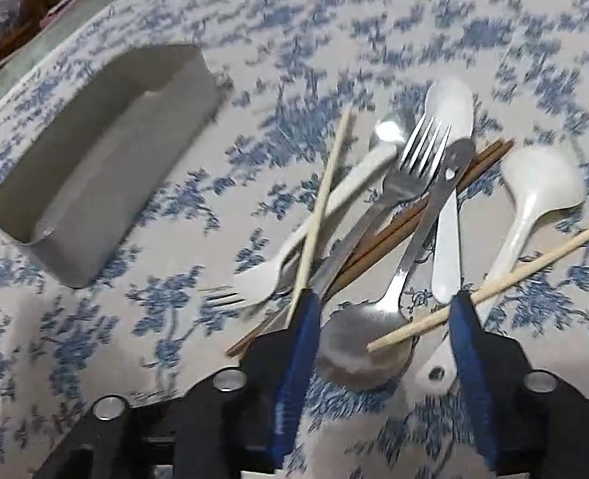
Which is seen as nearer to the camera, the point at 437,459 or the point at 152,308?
the point at 437,459

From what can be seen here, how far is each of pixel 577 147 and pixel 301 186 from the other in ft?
0.605

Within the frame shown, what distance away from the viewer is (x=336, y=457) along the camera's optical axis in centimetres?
16.6

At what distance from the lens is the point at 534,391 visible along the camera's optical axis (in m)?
0.069

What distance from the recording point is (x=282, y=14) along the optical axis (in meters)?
0.423

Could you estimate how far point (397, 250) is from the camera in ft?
0.711

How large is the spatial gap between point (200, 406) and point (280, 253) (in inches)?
6.12

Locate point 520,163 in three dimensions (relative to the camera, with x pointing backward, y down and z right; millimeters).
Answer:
(-207, -43, 127)

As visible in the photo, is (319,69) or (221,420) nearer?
(221,420)

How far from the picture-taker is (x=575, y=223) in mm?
191

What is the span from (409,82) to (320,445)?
259 millimetres

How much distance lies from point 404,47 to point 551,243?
0.730ft

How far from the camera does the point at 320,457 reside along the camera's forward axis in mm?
167

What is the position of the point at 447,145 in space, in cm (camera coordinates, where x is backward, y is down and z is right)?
(-23.8, -5.8, 9.3)

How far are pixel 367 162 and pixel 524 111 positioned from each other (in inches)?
4.88

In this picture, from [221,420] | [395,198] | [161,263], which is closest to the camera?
[221,420]

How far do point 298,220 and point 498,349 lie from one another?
6.67 inches

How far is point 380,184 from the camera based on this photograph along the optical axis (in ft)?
0.803

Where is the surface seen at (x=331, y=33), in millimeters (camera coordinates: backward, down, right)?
(-367, -199, 29)

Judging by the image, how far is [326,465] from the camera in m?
0.165

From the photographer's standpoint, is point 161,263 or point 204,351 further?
point 161,263

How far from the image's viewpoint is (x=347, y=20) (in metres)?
0.378

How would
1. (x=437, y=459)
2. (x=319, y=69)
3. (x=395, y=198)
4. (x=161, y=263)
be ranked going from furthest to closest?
1. (x=319, y=69)
2. (x=161, y=263)
3. (x=395, y=198)
4. (x=437, y=459)
